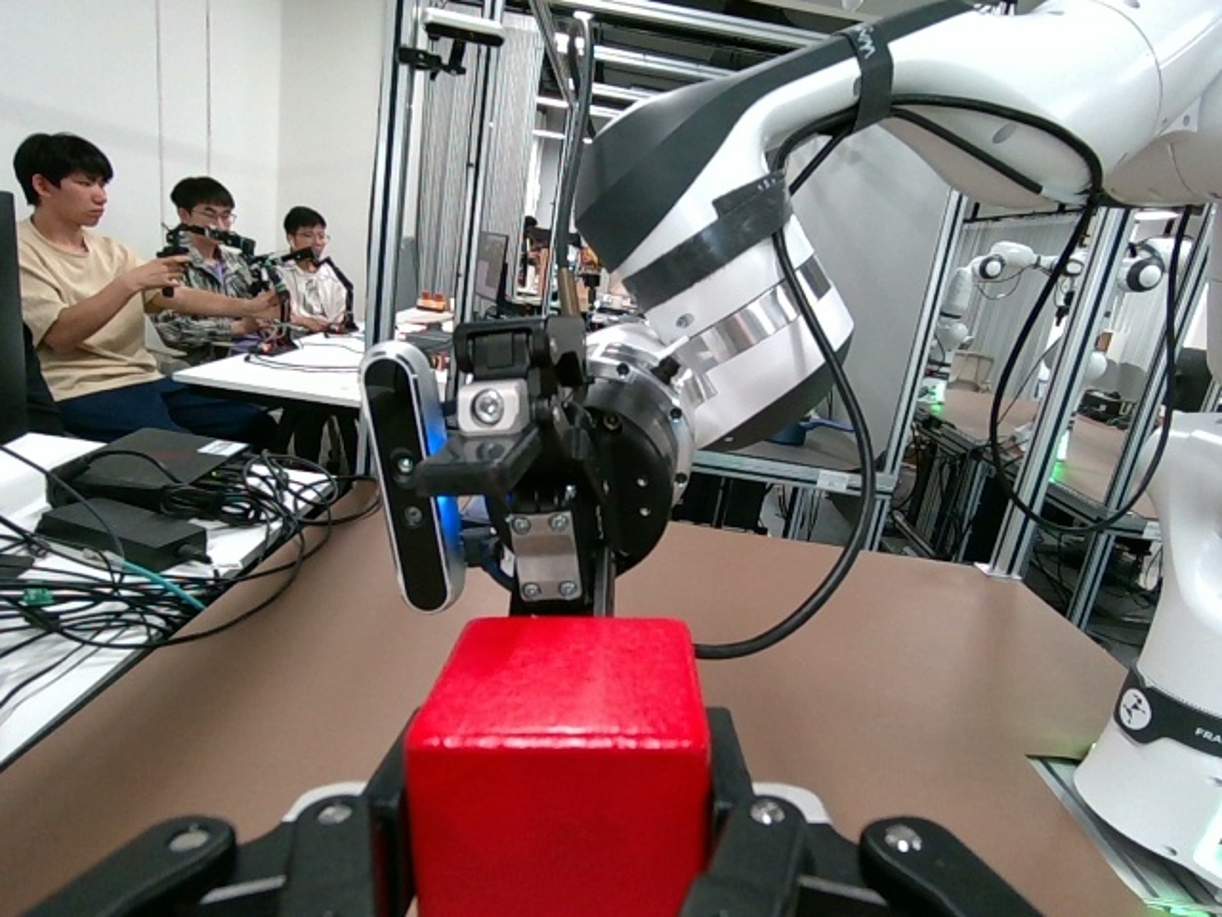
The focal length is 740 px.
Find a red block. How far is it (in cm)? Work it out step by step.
Pixel: (560, 761)
Edges: (405, 767), (711, 767)
Apparent span = 711 - 405 = 306 px
Physical span ≈ 4.9 cm
Distance from the camera = focal length · physical span / apparent span = 740 · 4.9 / 306 = 11.8 cm
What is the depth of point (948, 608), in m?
1.196
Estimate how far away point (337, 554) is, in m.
1.057
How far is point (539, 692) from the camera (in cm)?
12.9
